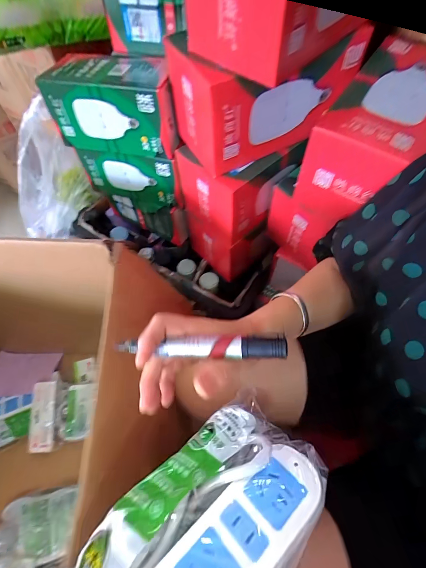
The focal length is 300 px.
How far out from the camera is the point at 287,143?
44.7 cm

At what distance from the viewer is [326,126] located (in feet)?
1.125

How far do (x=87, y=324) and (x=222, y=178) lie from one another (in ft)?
1.382

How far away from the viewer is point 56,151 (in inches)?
26.06

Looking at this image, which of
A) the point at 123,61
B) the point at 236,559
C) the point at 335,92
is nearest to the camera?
the point at 236,559

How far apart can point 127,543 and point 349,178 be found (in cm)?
42.3

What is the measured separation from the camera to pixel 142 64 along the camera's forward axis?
45.0 cm

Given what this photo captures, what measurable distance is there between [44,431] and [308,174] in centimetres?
78.5

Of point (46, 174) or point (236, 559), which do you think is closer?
point (236, 559)

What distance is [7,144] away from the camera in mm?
898

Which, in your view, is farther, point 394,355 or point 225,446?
point 394,355

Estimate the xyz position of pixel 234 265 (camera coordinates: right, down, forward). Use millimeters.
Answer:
(42, -35, 586)

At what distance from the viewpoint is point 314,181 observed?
0.407 m

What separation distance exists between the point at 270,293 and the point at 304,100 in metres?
0.384

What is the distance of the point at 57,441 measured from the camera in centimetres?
69.9

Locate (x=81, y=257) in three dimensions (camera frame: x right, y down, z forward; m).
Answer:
(-0.189, -0.038, 0.433)

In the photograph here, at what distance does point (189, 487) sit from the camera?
8.89 inches

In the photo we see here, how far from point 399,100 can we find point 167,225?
16.49 inches

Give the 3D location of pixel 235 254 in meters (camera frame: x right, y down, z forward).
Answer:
(0.042, -0.054, 0.557)

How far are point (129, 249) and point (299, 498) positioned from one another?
344 mm

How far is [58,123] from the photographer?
1.583 feet

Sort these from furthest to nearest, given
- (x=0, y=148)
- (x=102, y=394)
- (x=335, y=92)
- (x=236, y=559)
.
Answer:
(x=0, y=148) > (x=335, y=92) > (x=102, y=394) > (x=236, y=559)

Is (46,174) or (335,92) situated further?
(46,174)
